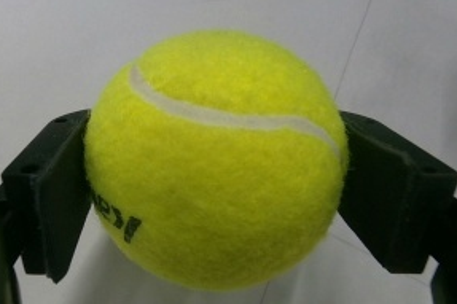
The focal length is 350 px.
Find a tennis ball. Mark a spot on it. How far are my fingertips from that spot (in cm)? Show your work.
Where the fingertips would meet: pixel (218, 170), depth ≈ 11.2 cm
Tennis ball: pixel (217, 142), depth ≈ 7.2 cm
Forward = object depth − fingertip depth = 7.2 − 11.2 = -4.0 cm
Right of the fingertips ≈ -0.4 cm
Down from the fingertips ≈ -0.6 cm
Distance = √(forward² + right² + down²) = √((-4.0)² + (-0.4)² + (-0.6)²) = 4.1 cm
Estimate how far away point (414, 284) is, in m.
0.13
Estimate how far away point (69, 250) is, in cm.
8.8
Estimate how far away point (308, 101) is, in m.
0.08
